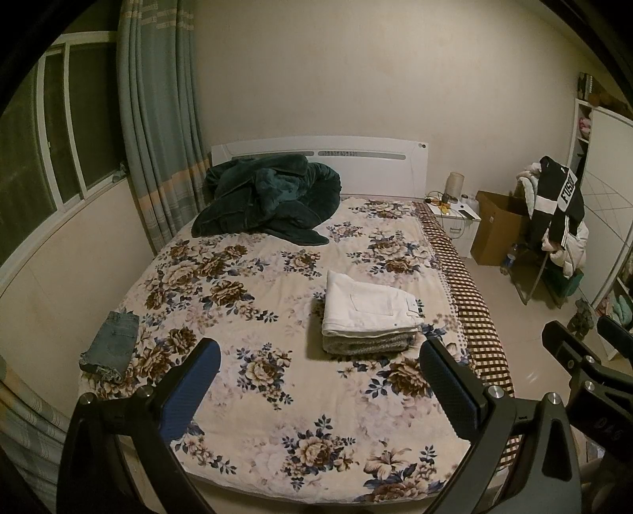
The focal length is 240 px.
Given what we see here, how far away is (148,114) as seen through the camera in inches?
40.18

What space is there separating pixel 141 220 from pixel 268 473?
1604 mm

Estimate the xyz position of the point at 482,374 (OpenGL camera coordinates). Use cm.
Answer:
(56.4, -36.3, -62.7)

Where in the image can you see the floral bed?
[277,415]

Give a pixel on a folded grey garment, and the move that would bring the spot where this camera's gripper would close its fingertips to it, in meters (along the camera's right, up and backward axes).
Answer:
(368,343), offset (0.153, -0.190, -0.557)

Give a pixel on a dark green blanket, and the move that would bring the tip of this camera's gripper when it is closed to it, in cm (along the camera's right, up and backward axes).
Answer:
(273, 198), offset (-24.2, 42.3, -115.8)

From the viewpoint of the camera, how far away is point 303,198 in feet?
4.826

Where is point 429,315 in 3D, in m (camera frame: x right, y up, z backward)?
(0.432, -0.182, -0.852)

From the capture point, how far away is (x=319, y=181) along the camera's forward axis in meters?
1.623

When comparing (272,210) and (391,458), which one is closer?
(391,458)

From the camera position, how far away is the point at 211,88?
1.450 meters

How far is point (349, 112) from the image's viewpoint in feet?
5.043

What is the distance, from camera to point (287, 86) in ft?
4.765

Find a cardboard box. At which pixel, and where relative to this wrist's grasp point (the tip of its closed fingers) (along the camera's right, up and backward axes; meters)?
[499, 227], offset (1.474, 0.361, -1.403)

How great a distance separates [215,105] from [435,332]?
85.90 inches

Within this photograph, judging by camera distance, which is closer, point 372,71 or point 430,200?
point 372,71

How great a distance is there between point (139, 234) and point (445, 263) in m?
1.871

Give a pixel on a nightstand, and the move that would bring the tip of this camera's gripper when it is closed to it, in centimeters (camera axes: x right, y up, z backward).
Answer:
[455, 218], offset (104.9, 41.5, -146.1)

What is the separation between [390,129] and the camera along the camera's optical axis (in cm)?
157.0

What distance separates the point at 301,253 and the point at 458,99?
1725 millimetres

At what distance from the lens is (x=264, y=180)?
4.378ft

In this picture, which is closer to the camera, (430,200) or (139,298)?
(139,298)
